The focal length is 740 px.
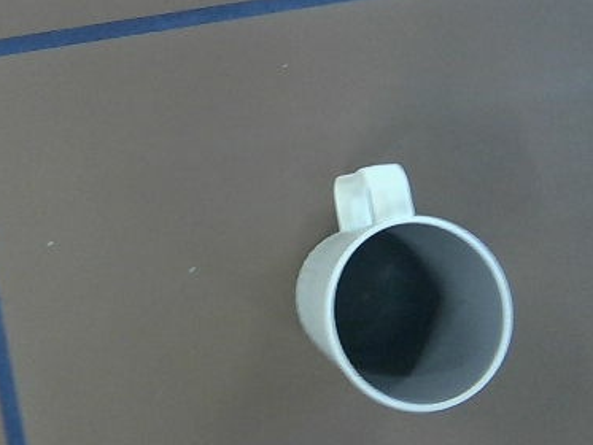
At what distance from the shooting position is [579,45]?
1.470 ft

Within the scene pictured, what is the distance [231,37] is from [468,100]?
0.143m

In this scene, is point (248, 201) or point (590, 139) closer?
point (248, 201)

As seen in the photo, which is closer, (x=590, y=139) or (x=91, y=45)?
(x=91, y=45)

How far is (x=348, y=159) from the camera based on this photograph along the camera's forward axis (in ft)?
1.390

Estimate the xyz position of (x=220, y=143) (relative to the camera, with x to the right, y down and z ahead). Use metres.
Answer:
(-0.043, -0.044, 0.412)

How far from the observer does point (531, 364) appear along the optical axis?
436 millimetres

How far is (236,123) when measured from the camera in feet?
1.358

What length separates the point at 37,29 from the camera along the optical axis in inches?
15.66

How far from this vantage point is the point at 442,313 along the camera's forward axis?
0.403 m

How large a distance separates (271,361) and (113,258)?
0.103 meters

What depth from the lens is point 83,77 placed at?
0.401 metres

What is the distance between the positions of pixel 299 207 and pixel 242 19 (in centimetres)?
11.2

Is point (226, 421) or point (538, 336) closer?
point (226, 421)

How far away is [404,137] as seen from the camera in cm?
42.9

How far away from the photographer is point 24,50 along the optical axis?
39.6 centimetres

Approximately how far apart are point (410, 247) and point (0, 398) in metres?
0.234

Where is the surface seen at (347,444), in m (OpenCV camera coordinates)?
(0.027, 0.121, 0.418)

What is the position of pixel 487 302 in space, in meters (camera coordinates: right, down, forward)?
(0.089, 0.037, 0.361)

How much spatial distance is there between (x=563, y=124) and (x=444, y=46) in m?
0.084

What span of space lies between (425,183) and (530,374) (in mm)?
122
